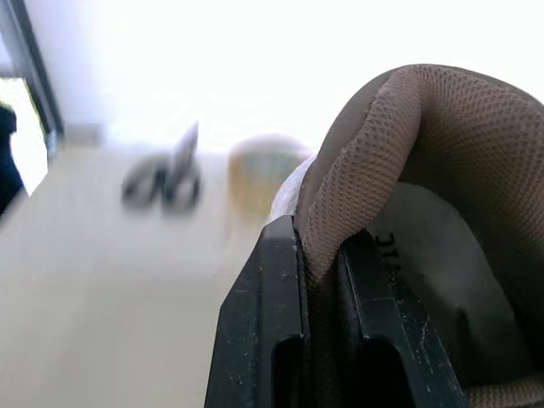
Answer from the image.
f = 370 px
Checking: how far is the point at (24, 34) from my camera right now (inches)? Estimated at 20.9 inches.
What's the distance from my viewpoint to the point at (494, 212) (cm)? I'd say 8.2 centimeters.
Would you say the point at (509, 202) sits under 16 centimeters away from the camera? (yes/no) yes
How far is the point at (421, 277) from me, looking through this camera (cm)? The camera is 10.4 centimeters from the point at (421, 277).
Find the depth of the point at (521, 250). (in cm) Roughly 8.3 centimeters.
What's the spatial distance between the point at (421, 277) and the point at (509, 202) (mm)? Roughly 36 millimeters.
